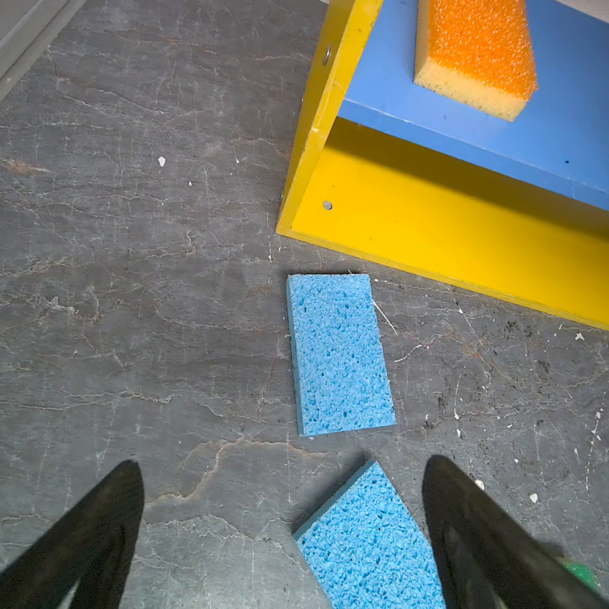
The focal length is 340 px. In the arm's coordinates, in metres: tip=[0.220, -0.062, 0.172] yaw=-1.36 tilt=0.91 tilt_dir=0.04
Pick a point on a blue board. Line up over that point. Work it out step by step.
Blue board: at (601, 138)
Where the gripper would land: (230, 468)
Gap right in the image ≈ 0.231 m
Gap up in the image ≈ 0.189 m
Image right, in the arm's axes = (cos(yaw), sin(yaw)) = (cos(-1.36), sin(-1.36)) = (0.209, -0.978)
Image up, in the arm's axes = (-sin(yaw), cos(yaw)) = (0.978, 0.209)
Move = gap right × image right + gap up × image up = 0.231 × (0.209, -0.978) + 0.189 × (0.978, 0.209) = (0.233, -0.186) m
Goal = tip + move = (0.220, -0.062) + (0.233, -0.186) = (0.453, -0.248) m
Length of the move = √(0.233² + (-0.186)²) = 0.298 m
Already lined up (within 0.02 m)? 0.298 ≥ 0.02, so no
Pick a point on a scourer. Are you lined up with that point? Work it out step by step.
Scourer: at (344, 398)
Where the gripper would land: (230, 468)
Gap right in the image ≈ 0.083 m
Gap up in the image ≈ 0.045 m
Image right, in the arm's axes = (cos(yaw), sin(yaw)) = (cos(-1.36), sin(-1.36)) = (0.209, -0.978)
Image up, in the arm's axes = (-sin(yaw), cos(yaw)) = (0.978, 0.209)
Move = gap right × image right + gap up × image up = 0.083 × (0.209, -0.978) + 0.045 × (0.978, 0.209) = (0.061, -0.072) m
Goal = tip + move = (0.220, -0.062) + (0.061, -0.072) = (0.281, -0.134) m
Length of the move = √(0.061² + (-0.072)²) = 0.094 m
Lined up (within 0.02 m)? 0.094 ≥ 0.02, so no
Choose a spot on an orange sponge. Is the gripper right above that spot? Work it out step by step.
Orange sponge: at (476, 62)
Where the gripper would land: (230, 468)
Gap right in the image ≈ 0.120 m
Gap up in the image ≈ 0.204 m
Image right, in the arm's axes = (cos(yaw), sin(yaw)) = (cos(-1.36), sin(-1.36)) = (0.209, -0.978)
Image up, in the arm's axes = (-sin(yaw), cos(yaw)) = (0.978, 0.209)
Move = gap right × image right + gap up × image up = 0.120 × (0.209, -0.978) + 0.204 × (0.978, 0.209) = (0.225, -0.075) m
Goal = tip + move = (0.220, -0.062) + (0.225, -0.075) = (0.445, -0.137) m
Length of the move = √(0.225² + (-0.075)²) = 0.237 m
Lined up (within 0.02 m)? 0.237 ≥ 0.02, so no
